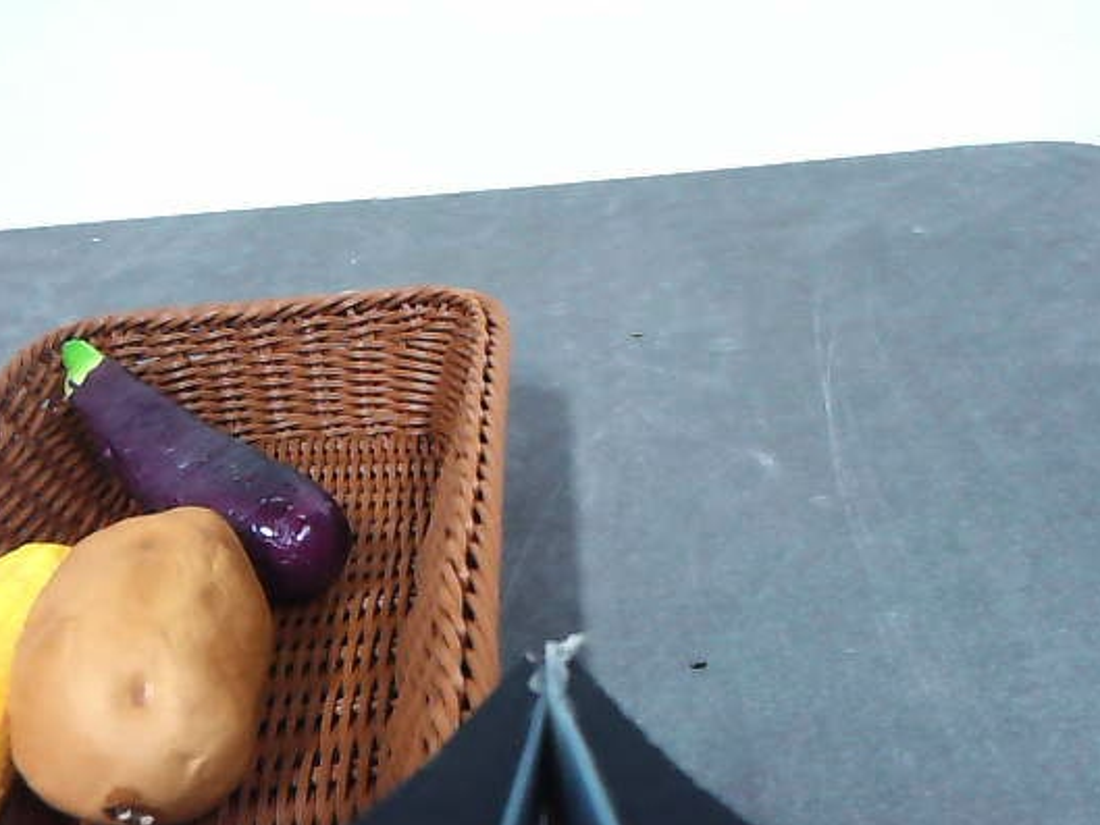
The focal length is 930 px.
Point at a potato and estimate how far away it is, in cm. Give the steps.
Position in the image: (148, 643)
Opposite edges: (112, 824), (169, 511)
Span in pixels = √((169 − 112)² + (824 − 511)²) = 318 px
Real span ≈ 8.2 cm
Distance from the camera = focal length × real span ÷ span in pixels = 930 × 8.2 ÷ 318 = 24.0 cm
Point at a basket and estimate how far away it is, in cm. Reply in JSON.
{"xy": [373, 389], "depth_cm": 39.7}
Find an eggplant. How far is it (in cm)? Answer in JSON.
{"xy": [171, 458], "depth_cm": 31.6}
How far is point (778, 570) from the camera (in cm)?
32.7
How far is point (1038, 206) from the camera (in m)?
0.590
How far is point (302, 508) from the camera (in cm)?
29.4
